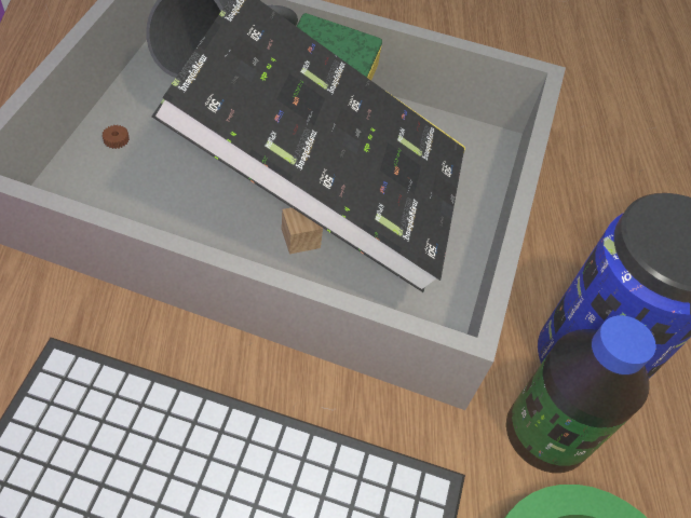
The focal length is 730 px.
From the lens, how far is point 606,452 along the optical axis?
0.513 m

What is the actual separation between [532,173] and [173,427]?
0.319 meters

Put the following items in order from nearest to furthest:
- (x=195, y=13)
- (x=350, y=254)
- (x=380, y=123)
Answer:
(x=380, y=123), (x=350, y=254), (x=195, y=13)

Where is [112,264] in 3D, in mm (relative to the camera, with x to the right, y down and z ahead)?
(-170, 4, 525)

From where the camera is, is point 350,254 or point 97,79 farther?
point 97,79

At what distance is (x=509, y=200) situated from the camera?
1.910 ft

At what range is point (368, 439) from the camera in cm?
50.0

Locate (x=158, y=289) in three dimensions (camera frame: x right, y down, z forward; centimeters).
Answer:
(-13.9, 2.3, 53.2)

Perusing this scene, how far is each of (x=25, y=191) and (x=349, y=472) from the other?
294 millimetres

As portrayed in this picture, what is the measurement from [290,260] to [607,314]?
238 millimetres

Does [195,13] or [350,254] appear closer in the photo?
[350,254]

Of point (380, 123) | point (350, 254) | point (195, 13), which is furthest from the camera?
point (195, 13)

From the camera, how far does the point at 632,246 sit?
0.423 meters

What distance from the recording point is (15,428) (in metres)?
0.461

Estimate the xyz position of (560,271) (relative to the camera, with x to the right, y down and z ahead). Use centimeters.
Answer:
(17.4, 1.0, 59.9)

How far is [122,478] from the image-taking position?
0.450 metres

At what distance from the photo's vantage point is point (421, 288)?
0.510m

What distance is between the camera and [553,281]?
23.35 inches

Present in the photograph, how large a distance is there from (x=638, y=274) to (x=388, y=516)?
0.208 metres

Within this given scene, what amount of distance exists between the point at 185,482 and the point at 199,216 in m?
0.224

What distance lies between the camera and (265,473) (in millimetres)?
463

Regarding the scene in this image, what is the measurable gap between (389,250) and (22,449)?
0.270 meters
